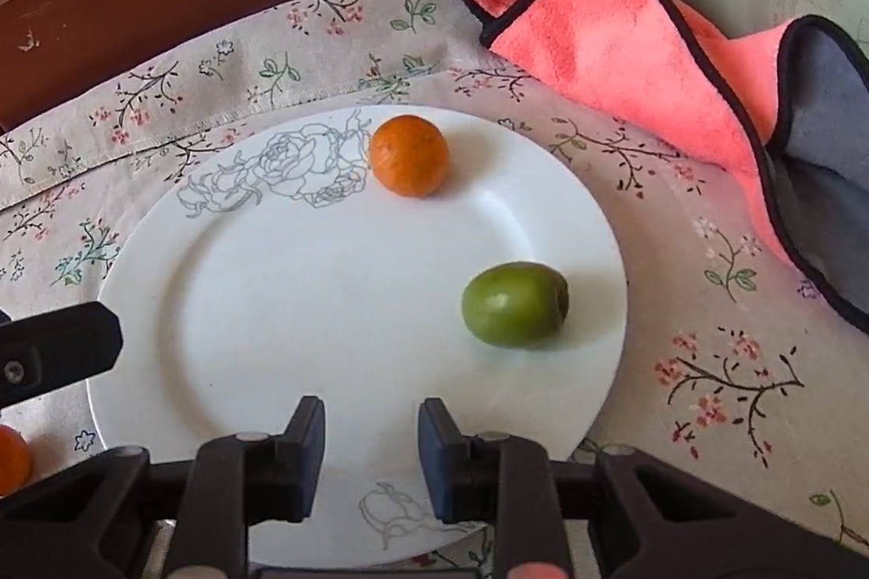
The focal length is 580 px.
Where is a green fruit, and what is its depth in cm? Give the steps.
Pixel: (514, 305)
Endpoints: (461, 304), (568, 304)
Size in pixels = 568 - 461 = 107 px
Actual size ≈ 3.5 cm
Depth = focal length · actual size / size in pixels = 580 · 3.5 / 107 = 19.0 cm
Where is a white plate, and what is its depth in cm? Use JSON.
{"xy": [281, 277], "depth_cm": 23.0}
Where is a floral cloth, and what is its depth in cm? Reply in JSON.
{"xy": [742, 382], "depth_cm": 16.3}
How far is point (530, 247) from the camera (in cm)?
21.0
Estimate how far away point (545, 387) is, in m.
0.172
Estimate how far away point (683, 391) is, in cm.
16.8
